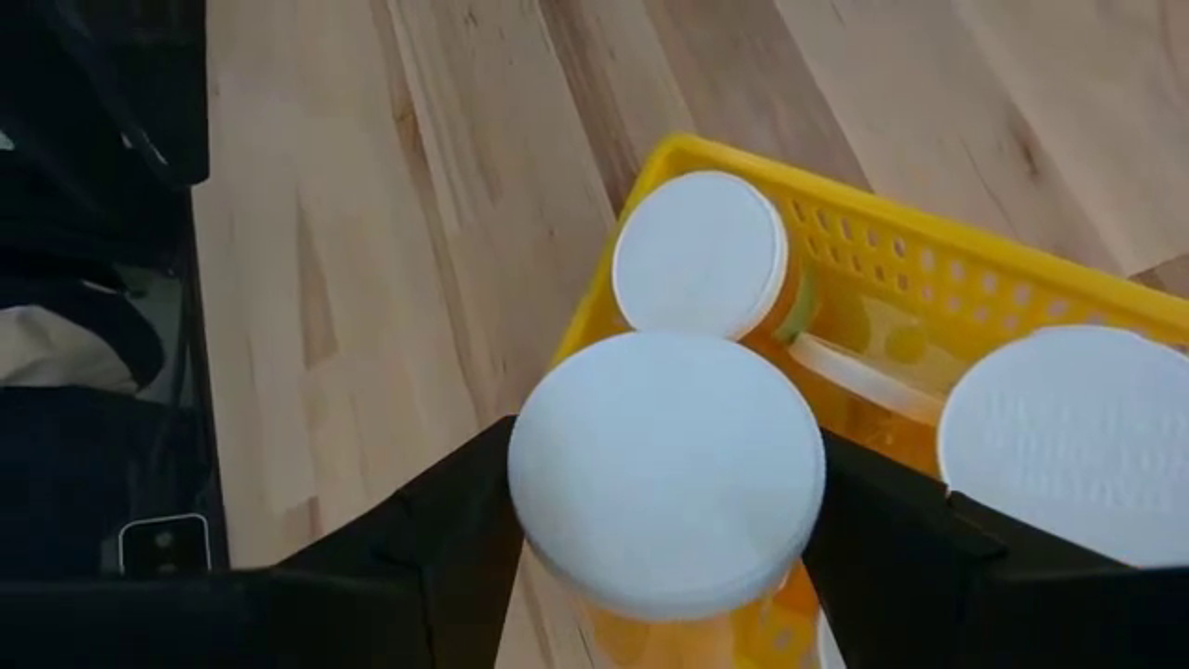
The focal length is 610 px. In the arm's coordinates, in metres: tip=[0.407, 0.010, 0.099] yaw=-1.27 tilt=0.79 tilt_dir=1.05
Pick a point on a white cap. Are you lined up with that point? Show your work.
White cap: pixel (666, 456)
Spot straight below the gripper: (664, 438)
Offset right in the image ≈ 0.013 m
Offset up in the image ≈ -0.003 m
Image right, in the arm's axes = (cos(yaw), sin(yaw)) = (cos(-1.27), sin(-1.27)) = (0.296, -0.955)
Image up, in the arm's axes = (-sin(yaw), cos(yaw)) = (0.955, 0.296)
Move = offset right × image right + offset up × image up = 0.013 × (0.296, -0.955) + (-0.003) × (0.955, 0.296) = (0.001, -0.013) m
Target = tip + move = (0.407, 0.010) + (0.001, -0.013) = (0.408, -0.003) m
Distance to move = √(0.001² + (-0.013)²) = 0.013 m
Lined up (within 0.02 m)? 0.013 < 0.02, so yes
